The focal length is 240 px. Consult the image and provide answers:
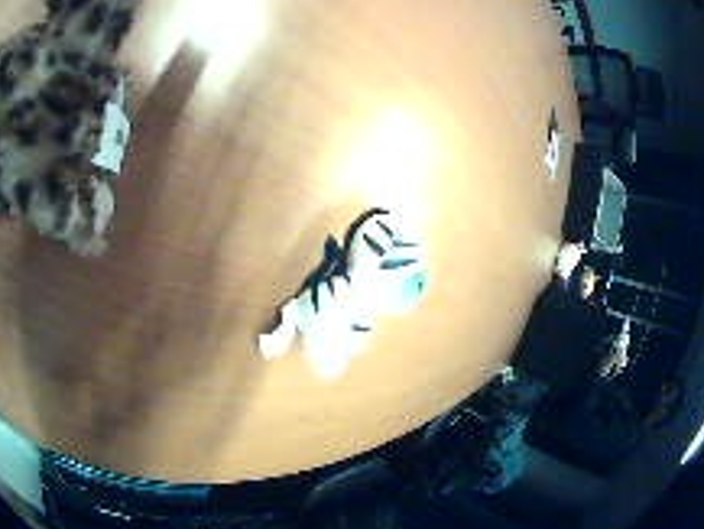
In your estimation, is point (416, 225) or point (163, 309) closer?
point (163, 309)

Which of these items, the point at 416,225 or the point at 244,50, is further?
the point at 416,225

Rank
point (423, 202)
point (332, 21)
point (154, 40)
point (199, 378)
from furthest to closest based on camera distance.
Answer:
1. point (423, 202)
2. point (199, 378)
3. point (332, 21)
4. point (154, 40)

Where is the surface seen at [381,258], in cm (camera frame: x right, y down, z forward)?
(1.7, -0.3, 14.2)

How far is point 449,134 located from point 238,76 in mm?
189

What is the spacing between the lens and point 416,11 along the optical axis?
0.126m

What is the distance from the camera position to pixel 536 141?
375mm

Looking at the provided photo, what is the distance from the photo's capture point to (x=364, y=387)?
26.4 cm

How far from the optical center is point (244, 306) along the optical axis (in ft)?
0.472

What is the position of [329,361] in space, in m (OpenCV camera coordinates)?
(-0.011, 0.054, 0.131)

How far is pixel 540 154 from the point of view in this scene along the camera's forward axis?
0.406 meters

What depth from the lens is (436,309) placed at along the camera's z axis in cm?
28.9

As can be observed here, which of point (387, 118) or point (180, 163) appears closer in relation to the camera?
point (180, 163)

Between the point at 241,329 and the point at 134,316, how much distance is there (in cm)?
6.6

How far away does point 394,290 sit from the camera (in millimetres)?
145

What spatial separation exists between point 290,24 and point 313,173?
0.092 metres

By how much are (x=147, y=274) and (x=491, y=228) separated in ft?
1.231

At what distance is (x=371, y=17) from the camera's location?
0.110m

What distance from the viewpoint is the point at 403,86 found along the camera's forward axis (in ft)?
0.485

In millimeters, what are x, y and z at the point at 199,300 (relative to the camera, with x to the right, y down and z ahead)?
(-86, 25, 125)

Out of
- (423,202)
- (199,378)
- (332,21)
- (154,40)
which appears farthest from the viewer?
(423,202)

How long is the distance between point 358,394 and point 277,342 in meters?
0.163

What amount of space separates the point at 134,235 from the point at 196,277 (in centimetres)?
4.0
